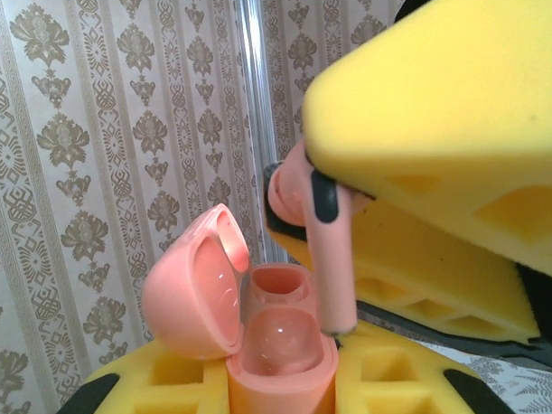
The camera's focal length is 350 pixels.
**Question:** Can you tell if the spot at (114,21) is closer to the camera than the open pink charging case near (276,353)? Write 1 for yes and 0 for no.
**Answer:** 0

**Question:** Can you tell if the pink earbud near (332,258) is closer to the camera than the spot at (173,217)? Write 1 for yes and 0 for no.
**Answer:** 1

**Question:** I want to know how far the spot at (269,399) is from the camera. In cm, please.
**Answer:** 5.6cm

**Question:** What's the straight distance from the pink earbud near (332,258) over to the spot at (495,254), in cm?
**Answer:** 4.9cm

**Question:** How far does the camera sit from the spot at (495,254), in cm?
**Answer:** 7.7cm

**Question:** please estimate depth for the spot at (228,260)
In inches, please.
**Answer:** 3.5in

